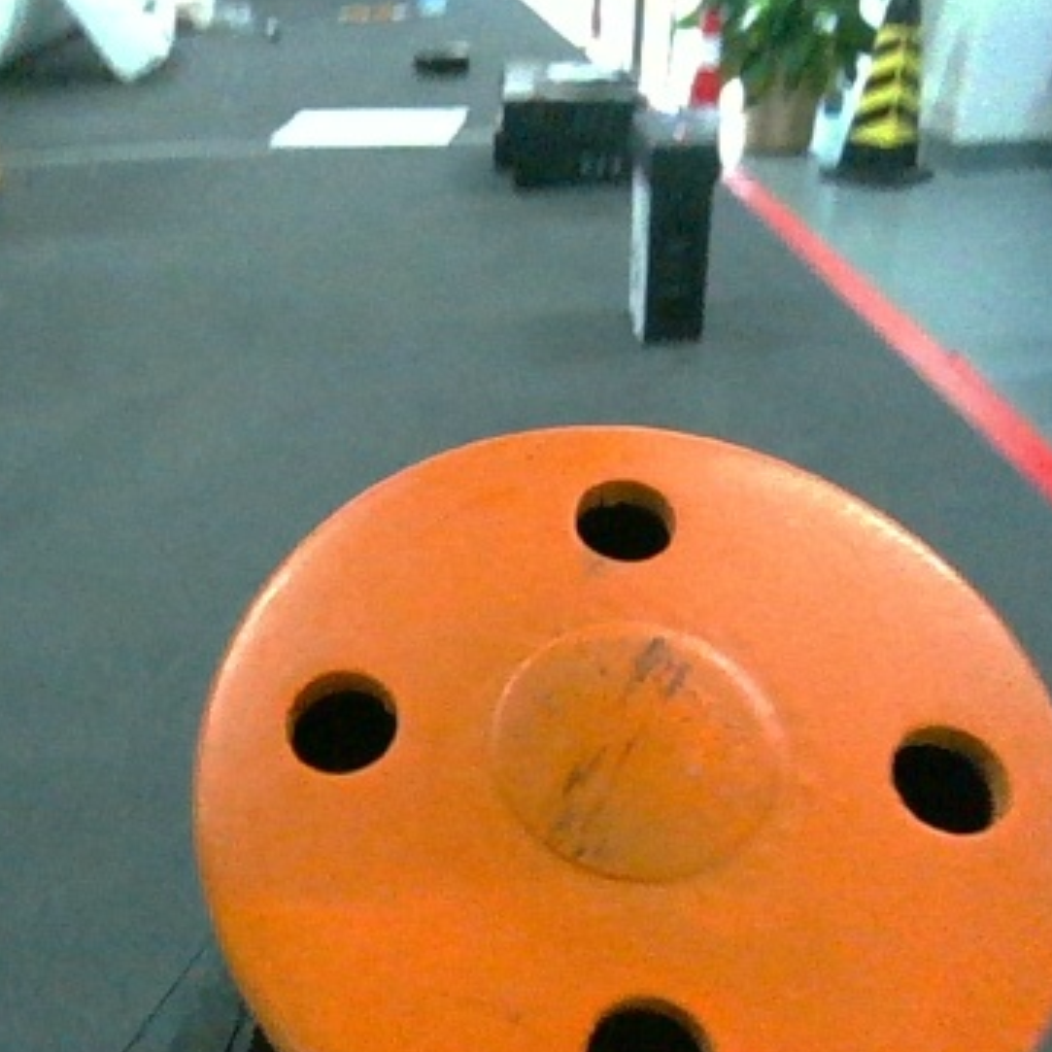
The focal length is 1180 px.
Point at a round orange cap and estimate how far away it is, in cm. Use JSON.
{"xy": [639, 831], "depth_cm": 6.4}
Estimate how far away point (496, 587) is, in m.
0.068
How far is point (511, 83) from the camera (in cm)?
109.9
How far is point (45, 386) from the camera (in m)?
0.791
